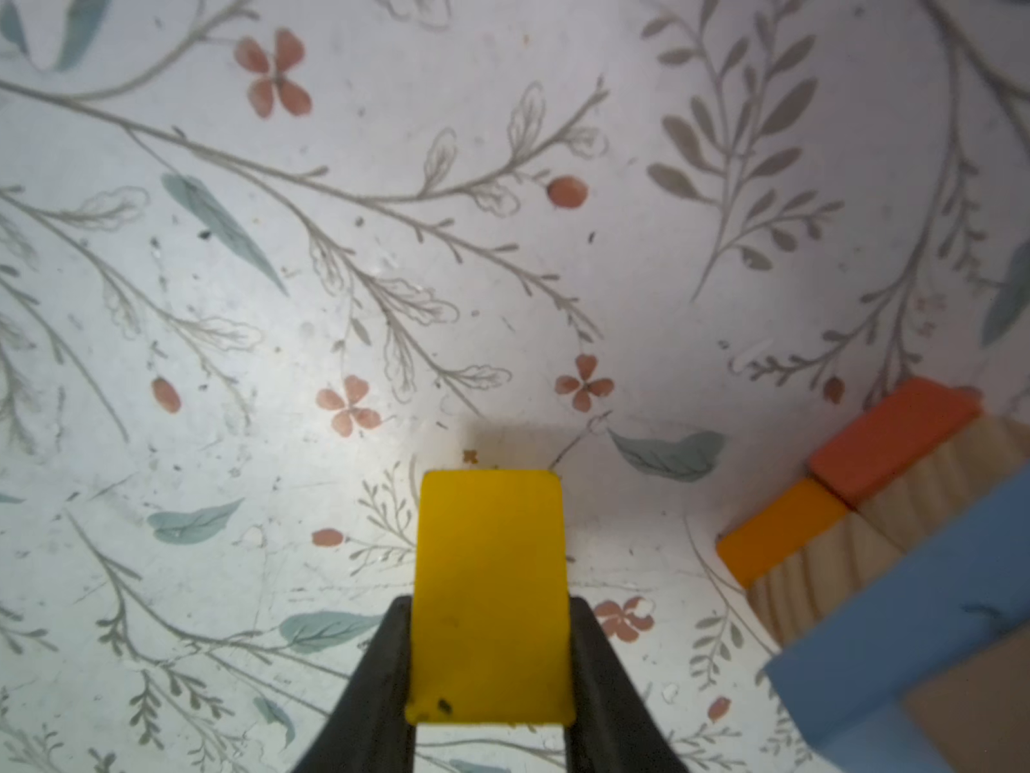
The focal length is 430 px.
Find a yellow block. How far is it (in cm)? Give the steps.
Location: (488, 621)
Edges: (413, 597), (567, 597)
Apparent size = 567 - 413 = 154 px
Real size ~ 2.9 cm
Distance = focal length * real size / apparent size = 430 * 2.9 / 154 = 8.1 cm
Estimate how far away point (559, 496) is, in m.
0.088
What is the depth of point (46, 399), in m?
0.100
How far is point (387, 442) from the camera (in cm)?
10.4
